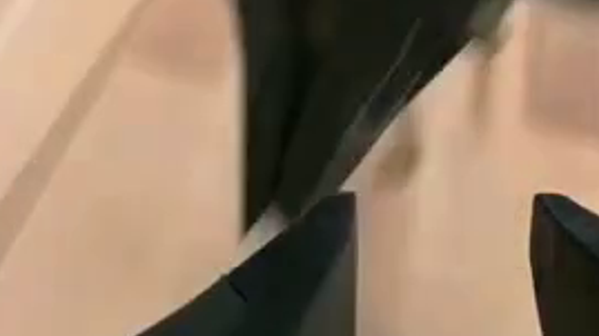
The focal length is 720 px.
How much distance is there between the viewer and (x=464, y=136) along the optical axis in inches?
12.15

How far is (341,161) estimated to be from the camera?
0.570 ft

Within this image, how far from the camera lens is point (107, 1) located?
32.9 cm

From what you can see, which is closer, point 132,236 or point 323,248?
point 323,248

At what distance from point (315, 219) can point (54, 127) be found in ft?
0.704

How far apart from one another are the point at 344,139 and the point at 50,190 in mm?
143

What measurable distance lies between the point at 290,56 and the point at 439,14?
3.8cm

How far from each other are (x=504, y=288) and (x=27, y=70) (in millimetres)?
206

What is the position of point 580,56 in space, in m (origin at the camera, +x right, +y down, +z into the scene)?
(0.142, -0.056, 0.350)

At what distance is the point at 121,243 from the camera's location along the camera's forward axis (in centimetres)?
26.1

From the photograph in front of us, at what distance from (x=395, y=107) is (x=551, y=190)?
0.481 feet

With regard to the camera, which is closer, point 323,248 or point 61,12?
point 323,248

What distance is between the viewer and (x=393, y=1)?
0.147m

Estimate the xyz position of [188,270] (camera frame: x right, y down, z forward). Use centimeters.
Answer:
(-3.7, 3.5, 25.7)

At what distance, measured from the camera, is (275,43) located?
0.164 m

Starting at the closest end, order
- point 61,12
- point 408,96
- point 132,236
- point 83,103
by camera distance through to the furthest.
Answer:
point 408,96, point 132,236, point 83,103, point 61,12

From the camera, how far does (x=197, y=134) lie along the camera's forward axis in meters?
0.292

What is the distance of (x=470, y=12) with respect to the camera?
14.4 cm

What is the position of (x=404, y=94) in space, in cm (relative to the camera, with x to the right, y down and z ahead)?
(2.6, -1.8, 17.8)

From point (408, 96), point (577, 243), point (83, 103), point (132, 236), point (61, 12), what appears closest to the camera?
point (577, 243)

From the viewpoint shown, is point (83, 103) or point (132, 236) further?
point (83, 103)

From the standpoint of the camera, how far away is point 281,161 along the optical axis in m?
0.174

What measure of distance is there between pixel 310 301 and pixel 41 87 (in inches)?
9.84
